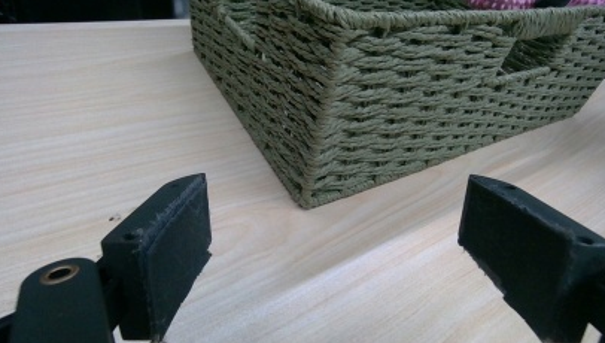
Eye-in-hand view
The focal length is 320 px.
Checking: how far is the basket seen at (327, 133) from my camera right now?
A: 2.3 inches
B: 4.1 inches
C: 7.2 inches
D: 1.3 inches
C
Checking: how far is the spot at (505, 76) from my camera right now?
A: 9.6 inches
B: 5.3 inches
A
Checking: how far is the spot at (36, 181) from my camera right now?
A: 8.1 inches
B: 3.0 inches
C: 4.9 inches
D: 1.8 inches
A
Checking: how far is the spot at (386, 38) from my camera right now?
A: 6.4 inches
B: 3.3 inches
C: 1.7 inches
A
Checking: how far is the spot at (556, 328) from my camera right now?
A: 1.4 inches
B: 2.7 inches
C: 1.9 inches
B
